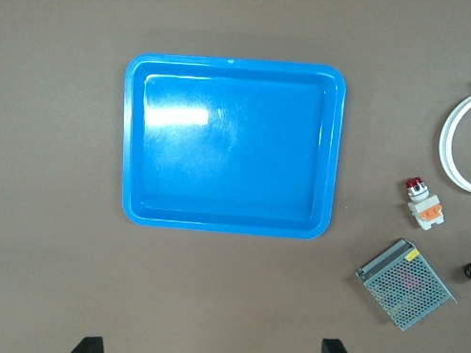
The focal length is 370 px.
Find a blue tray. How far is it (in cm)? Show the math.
Location: (231, 139)
Endpoints: (124, 137), (338, 153)
Apparent span = √((338 − 124)² + (153 − 137)²) = 215 px
Actual span ≈ 33.3 cm
Depth = focal length × actual span / apparent span = 370 × 33.3 / 215 = 57.3 cm
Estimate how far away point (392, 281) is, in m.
0.592
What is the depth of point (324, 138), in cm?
57.8
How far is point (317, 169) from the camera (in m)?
0.597
